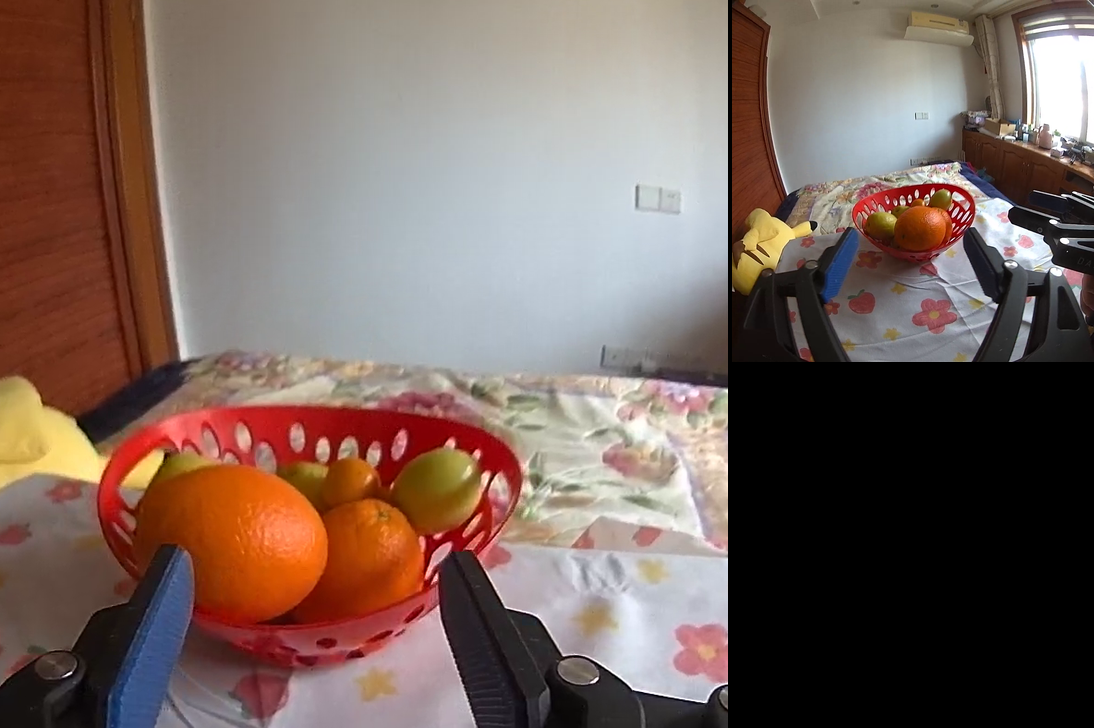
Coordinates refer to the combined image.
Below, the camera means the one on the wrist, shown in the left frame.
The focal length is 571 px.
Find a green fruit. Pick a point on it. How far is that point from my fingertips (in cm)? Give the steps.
Where the fingertips would meet: at (319, 565), depth ≈ 12.9 cm
Green fruit: at (437, 487), depth ≈ 31.9 cm
Ahead = object depth − fingertip depth = 31.9 − 12.9 = 19.0 cm
Right of the fingertips ≈ 6.9 cm
Down from the fingertips ≈ 0.9 cm
Total distance = √(ahead² + right² + down²) = √(19.0² + 6.9² + 0.9²) = 20.2 cm
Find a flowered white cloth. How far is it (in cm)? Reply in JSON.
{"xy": [606, 629], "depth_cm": 30.2}
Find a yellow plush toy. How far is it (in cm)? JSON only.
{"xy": [7, 434], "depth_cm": 70.7}
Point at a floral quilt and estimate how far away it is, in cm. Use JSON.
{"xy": [561, 407], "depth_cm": 116.9}
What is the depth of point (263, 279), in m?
2.27
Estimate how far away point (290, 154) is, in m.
2.01
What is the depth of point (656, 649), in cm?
28.0
